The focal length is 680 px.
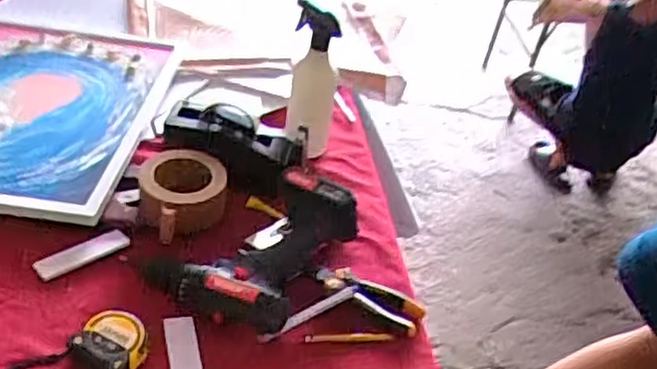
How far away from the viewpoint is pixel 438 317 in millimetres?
1919

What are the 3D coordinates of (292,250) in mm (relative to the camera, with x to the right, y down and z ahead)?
(-45, 82, 839)

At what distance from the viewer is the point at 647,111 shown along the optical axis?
2.57 meters

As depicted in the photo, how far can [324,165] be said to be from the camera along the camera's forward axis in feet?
3.50

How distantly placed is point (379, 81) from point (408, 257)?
82.5 cm

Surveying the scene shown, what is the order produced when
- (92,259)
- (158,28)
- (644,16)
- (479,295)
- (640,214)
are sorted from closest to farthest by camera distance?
(92,259) < (158,28) < (479,295) < (644,16) < (640,214)

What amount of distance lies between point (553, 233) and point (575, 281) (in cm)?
26.6

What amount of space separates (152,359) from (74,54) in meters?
0.64

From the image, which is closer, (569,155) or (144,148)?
(144,148)

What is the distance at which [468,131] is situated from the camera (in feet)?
9.38

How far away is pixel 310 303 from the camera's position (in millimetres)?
798

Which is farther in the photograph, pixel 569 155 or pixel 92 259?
pixel 569 155

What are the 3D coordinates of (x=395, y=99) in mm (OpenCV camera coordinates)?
(129, -164, 1311)

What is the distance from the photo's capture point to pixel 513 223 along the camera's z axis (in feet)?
7.76

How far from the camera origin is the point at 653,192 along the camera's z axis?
105.83 inches

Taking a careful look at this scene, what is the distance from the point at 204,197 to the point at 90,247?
0.487 feet

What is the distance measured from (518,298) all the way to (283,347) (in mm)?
1429

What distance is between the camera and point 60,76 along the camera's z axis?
1.05 m

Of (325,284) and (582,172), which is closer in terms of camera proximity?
(325,284)

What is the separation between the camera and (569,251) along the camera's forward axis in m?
2.29

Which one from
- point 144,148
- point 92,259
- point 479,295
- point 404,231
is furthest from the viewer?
point 479,295

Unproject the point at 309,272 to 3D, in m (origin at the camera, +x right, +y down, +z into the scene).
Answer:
(-0.023, 0.109, 0.832)

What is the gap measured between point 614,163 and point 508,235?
0.69m
